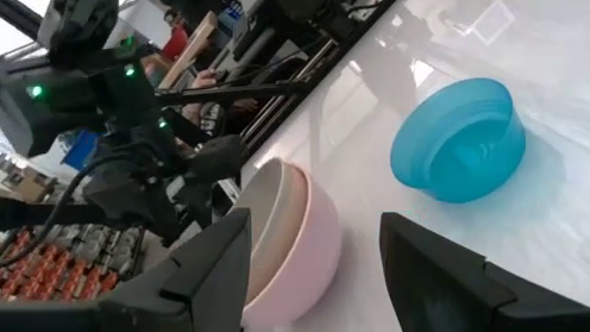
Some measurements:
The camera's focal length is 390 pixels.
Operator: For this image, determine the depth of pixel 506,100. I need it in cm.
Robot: I'd estimate 31.4 centimetres.
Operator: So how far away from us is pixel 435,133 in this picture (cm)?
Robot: 36.1 centimetres from the camera.
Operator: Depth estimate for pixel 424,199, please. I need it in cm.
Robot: The camera is 37.2 centimetres from pixel 424,199.
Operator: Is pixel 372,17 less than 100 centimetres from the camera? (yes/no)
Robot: yes
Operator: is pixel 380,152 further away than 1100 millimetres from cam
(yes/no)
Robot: no
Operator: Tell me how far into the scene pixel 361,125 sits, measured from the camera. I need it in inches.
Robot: Close to 21.3 inches.
